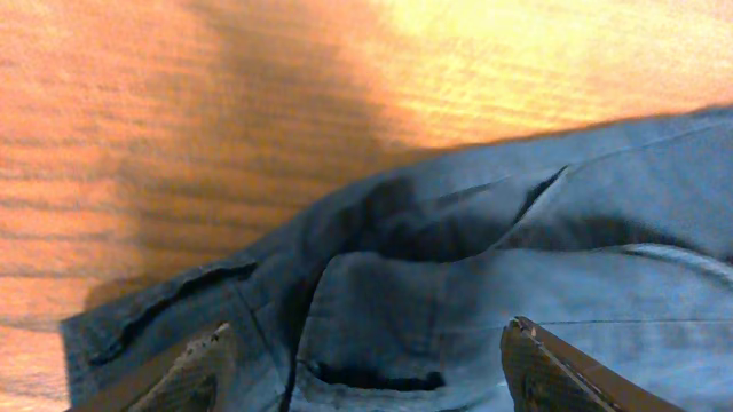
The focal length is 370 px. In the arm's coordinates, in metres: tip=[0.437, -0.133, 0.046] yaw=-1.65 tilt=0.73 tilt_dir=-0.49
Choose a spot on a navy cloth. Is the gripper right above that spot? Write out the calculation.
Navy cloth: at (564, 229)
Where the gripper would land: (323, 320)
Error right in the image ≈ 0.123 m
Error up in the image ≈ 0.042 m
Image right, in the arm's axes = (cos(yaw), sin(yaw)) = (cos(-1.65), sin(-1.65)) = (-0.079, -0.997)
Image up, in the arm's axes = (-sin(yaw), cos(yaw)) = (0.997, -0.079)
Move = error right × image right + error up × image up = 0.123 × (-0.079, -0.997) + 0.042 × (0.997, -0.079) = (0.032, -0.126) m
New position = tip + move = (0.437, -0.133) + (0.032, -0.126) = (0.469, -0.259) m
Distance to move = √(0.032² + (-0.126)²) = 0.130 m
Lined up (within 0.02 m)? 0.130 ≥ 0.02, so no
